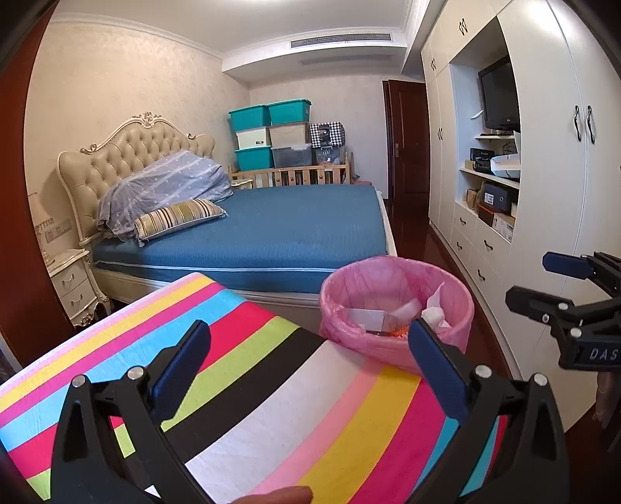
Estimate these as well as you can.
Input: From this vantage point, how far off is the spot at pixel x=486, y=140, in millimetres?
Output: 1427 mm from the camera.
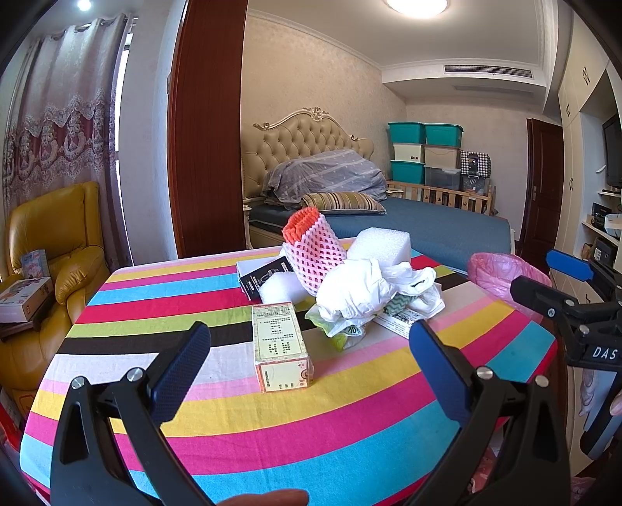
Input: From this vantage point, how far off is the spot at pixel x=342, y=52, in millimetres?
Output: 2412 mm from the camera.
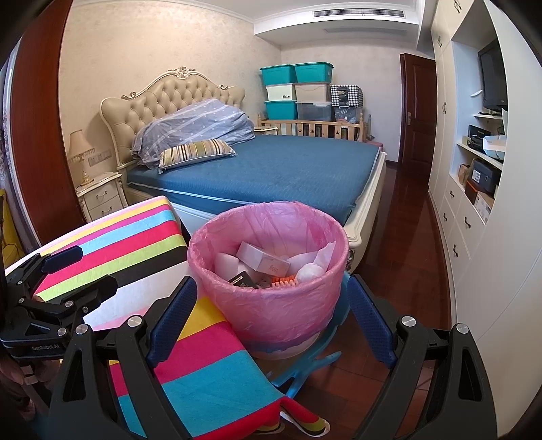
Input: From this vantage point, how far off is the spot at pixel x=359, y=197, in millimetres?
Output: 878 mm from the camera.
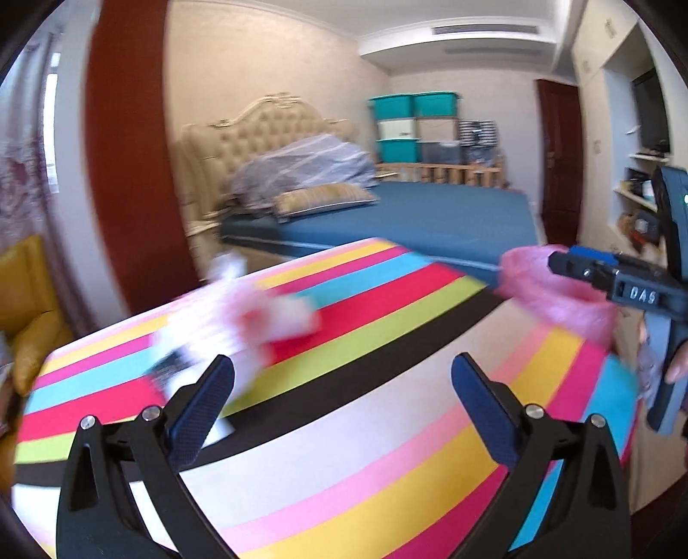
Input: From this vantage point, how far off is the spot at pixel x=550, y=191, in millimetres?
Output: 2612 mm from the camera.
